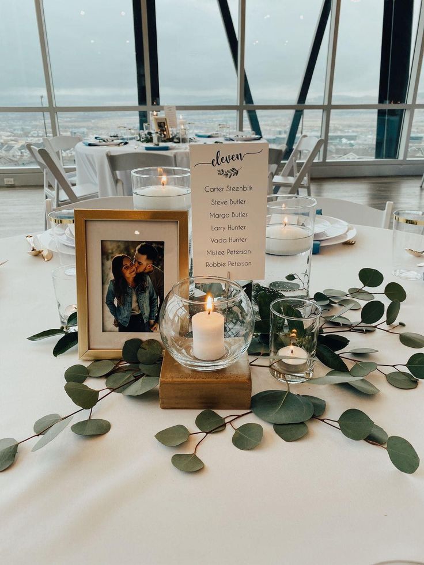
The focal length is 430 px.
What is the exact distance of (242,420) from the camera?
0.52m

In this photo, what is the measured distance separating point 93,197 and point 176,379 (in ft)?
9.69

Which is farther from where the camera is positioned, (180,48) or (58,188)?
(180,48)

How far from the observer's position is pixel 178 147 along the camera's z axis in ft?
11.2

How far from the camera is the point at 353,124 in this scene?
6195 mm

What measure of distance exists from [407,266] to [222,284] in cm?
62

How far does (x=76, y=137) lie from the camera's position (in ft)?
13.2

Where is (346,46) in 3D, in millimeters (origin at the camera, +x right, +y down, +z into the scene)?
(1845, -3231, 5883)

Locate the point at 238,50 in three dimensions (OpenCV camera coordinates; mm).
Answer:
(347, -3076, 5684)

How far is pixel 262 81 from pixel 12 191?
3.63 meters

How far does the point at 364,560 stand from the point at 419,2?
7.15m

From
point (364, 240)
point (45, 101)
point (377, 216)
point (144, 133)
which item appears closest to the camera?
point (364, 240)

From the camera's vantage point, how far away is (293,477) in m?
0.44

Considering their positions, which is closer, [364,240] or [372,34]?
[364,240]

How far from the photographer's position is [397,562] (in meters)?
0.36

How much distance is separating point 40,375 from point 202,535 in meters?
0.34

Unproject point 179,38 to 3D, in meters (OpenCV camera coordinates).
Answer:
(-0.44, -3.26, 5.74)

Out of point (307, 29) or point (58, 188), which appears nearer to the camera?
point (58, 188)

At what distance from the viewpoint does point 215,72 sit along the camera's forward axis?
5.92 metres

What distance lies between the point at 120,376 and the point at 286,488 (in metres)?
0.26

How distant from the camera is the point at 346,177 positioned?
20.3 ft

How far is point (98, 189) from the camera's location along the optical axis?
3166 millimetres

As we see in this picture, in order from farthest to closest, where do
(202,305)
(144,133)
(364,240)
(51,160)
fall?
(144,133), (51,160), (364,240), (202,305)
